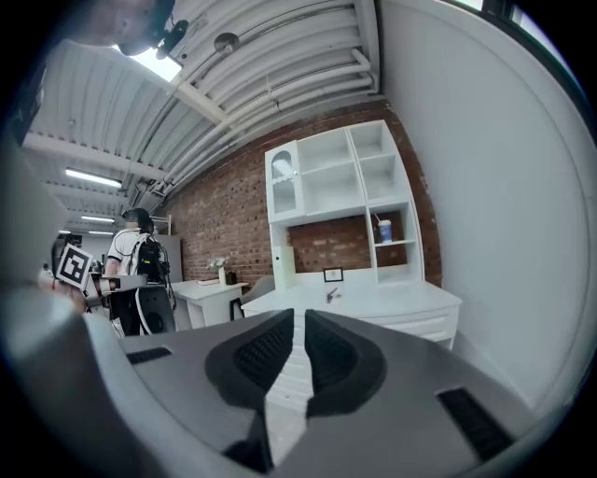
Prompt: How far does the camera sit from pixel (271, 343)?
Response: approx. 0.080 m

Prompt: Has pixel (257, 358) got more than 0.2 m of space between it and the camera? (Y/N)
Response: N

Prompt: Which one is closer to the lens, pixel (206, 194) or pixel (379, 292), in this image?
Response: pixel (379, 292)

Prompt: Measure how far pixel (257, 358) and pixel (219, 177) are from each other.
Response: approx. 2.293 m

